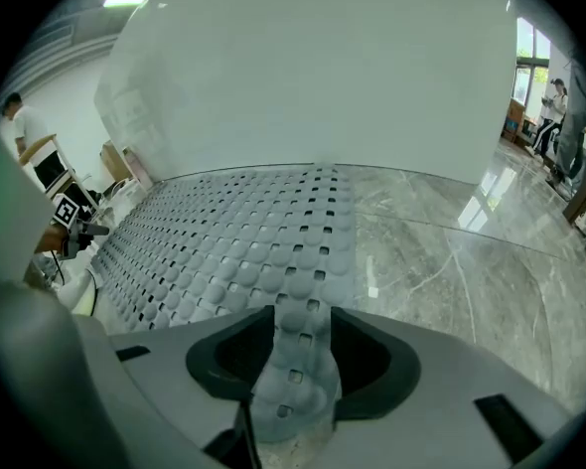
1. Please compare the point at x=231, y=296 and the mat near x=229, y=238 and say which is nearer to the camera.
It's the point at x=231, y=296.
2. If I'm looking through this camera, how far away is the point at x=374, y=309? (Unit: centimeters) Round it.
Looks like 10 cm.
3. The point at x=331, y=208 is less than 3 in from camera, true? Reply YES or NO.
NO
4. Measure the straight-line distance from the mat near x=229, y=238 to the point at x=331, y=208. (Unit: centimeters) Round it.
My estimate is 13 cm.
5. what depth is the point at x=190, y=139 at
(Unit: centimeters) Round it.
Maybe 32 cm.
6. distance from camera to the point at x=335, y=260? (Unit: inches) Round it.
Close to 5 in.
